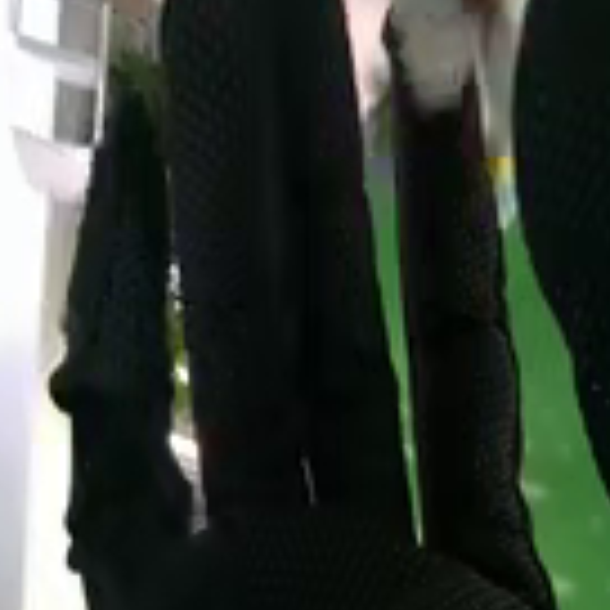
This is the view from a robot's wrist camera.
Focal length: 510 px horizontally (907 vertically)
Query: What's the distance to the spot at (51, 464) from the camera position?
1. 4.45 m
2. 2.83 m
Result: 2. 2.83 m
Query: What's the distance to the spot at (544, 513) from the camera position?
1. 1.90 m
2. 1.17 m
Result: 2. 1.17 m
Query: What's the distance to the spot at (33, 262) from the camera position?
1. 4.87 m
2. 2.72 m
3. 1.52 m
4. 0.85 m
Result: 2. 2.72 m
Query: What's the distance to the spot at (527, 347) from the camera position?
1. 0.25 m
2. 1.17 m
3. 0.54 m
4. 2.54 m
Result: 2. 1.17 m
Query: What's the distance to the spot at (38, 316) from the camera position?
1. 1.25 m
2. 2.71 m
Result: 2. 2.71 m
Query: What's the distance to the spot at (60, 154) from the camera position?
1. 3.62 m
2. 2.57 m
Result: 2. 2.57 m
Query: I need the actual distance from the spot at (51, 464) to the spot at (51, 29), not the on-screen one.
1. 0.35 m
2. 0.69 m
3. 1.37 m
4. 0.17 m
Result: 3. 1.37 m
